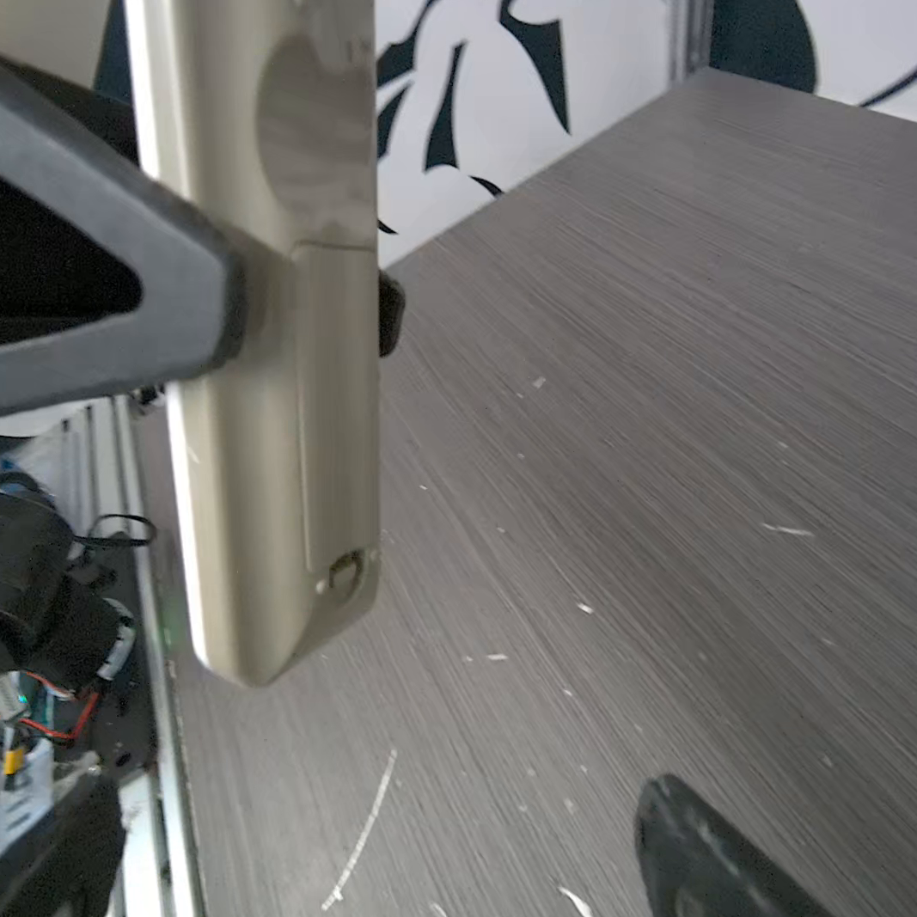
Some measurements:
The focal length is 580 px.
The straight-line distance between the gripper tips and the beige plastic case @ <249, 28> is 4.5 inches.
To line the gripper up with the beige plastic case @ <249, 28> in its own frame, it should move 0.7 inches left and 4.1 inches up.
